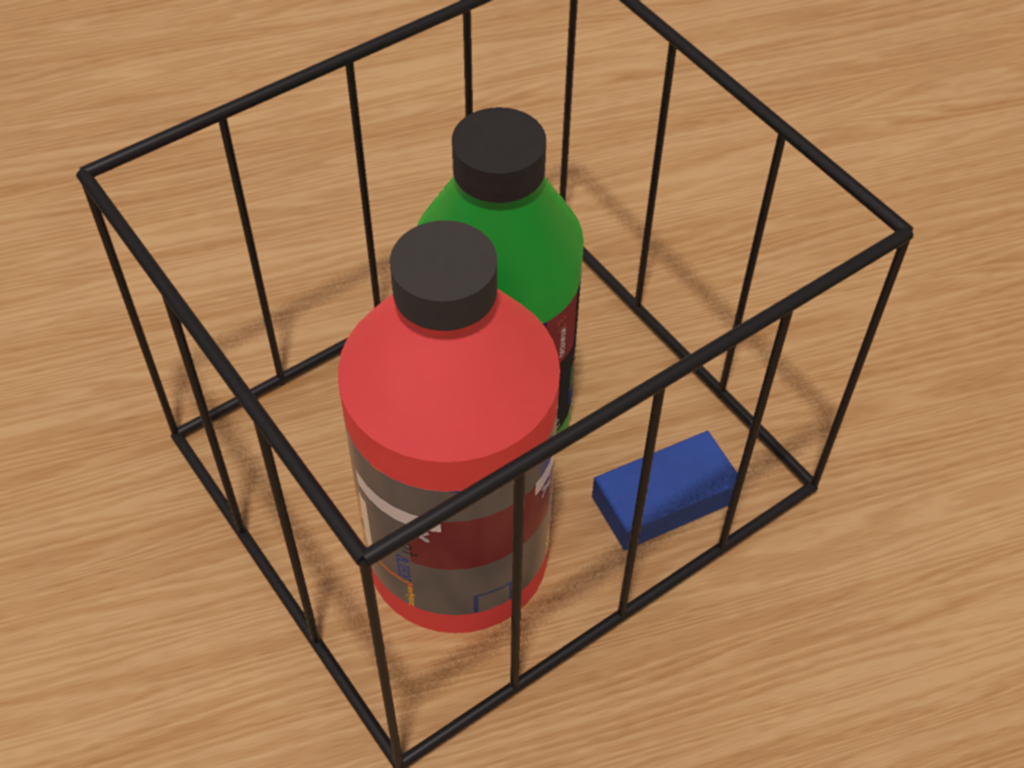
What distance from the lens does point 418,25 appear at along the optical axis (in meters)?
0.448

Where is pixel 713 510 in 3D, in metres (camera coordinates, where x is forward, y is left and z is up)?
(0.506, -0.078, -0.049)

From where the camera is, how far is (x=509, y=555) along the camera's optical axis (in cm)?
44.2

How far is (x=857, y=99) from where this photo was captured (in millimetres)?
649

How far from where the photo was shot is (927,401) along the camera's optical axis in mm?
540

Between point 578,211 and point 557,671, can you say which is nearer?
point 557,671

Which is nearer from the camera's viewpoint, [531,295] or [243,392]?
[243,392]

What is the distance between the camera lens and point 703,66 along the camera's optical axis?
17.23 inches

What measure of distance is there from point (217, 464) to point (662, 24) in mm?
217

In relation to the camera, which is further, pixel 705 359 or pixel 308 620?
pixel 308 620

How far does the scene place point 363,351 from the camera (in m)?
0.390

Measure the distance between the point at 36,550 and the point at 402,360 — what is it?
203 millimetres

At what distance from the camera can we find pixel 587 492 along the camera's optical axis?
1.683ft

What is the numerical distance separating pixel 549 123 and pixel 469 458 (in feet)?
0.968

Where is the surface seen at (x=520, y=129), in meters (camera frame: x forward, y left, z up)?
(0.414, -0.003, 0.081)

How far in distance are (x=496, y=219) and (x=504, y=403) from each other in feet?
0.226

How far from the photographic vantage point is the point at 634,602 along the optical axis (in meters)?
0.479
